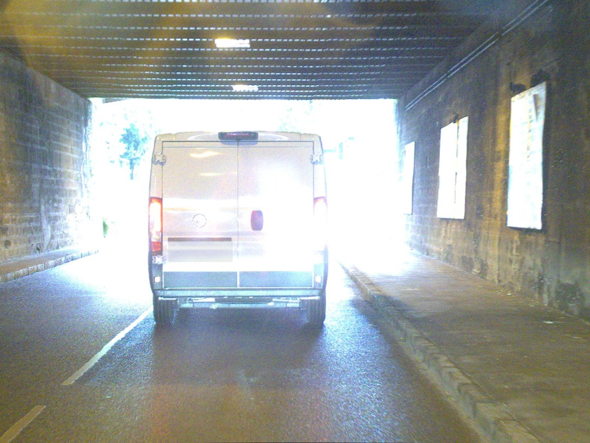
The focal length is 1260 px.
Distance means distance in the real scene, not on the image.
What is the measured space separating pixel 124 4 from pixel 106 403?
12.7m

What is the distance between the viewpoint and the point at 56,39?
25337 mm

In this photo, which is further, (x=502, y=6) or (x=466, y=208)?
(x=466, y=208)

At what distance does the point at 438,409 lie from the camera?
8926 mm

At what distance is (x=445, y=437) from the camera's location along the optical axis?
794cm

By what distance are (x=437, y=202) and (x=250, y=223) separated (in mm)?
15012

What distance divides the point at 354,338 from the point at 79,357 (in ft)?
9.66

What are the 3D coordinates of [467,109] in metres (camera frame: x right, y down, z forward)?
(3.24, -2.10, 23.72)

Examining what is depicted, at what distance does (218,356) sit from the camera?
38.7 feet

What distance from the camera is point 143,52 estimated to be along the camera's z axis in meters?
26.8

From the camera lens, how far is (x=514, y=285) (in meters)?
18.0

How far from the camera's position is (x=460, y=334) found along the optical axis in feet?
40.0

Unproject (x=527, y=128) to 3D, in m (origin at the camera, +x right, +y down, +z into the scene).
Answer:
(3.15, -1.24, 17.06)

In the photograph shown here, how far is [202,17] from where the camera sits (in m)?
22.3

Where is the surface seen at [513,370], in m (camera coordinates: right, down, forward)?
(1.71, 1.15, 9.85)

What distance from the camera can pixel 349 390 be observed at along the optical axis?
31.8 ft

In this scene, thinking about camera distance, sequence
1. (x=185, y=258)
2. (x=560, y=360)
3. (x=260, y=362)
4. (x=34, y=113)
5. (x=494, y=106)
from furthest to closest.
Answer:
(x=34, y=113), (x=494, y=106), (x=185, y=258), (x=260, y=362), (x=560, y=360)

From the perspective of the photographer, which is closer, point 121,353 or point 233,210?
point 121,353

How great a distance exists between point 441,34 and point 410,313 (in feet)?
34.2

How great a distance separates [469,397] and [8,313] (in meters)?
8.52

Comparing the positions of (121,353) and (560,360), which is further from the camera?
(121,353)

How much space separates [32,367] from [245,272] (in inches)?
124

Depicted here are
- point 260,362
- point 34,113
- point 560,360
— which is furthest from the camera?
point 34,113
